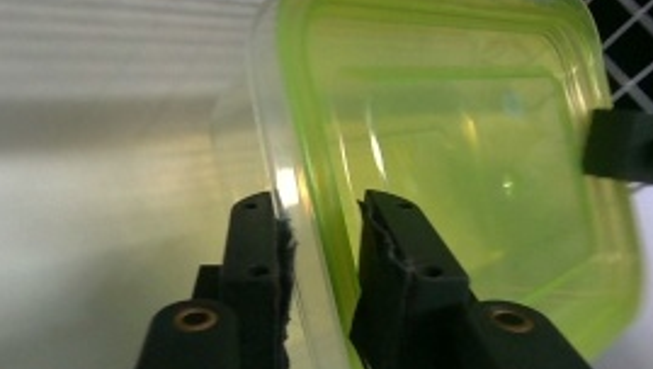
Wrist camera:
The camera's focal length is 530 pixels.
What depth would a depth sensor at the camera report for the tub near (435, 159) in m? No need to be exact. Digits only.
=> 0.17
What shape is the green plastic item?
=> Rectangular with rounded corners
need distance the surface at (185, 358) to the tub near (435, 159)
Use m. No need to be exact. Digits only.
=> 0.13
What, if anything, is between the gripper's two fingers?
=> The edge of a green and clear plastic container is between the fingers.
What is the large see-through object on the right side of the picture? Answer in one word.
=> Container
